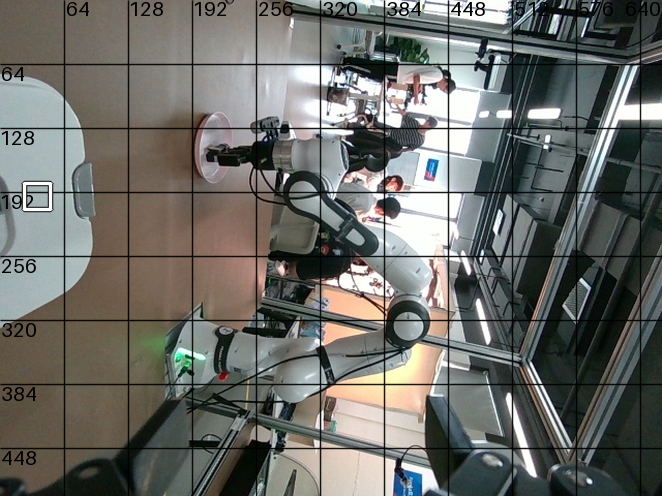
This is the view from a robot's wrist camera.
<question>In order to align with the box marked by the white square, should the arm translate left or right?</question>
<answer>Left.</answer>
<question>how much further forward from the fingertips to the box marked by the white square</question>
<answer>~249 mm.</answer>
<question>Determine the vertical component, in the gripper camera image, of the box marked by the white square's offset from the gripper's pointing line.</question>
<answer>Up: 97 mm.</answer>
